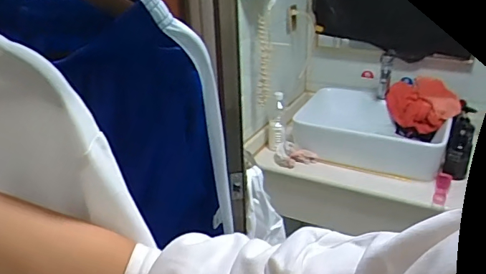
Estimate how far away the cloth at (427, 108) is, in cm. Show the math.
Edge pixels: (386, 105), (461, 105)
Physical span ≈ 28.3 cm
Span in the image = 461 − 386 = 75 px
Focal length ≈ 450 px
Distance = focal length × physical span ÷ span in the image = 450 × 28.3 ÷ 75 = 169.8 cm
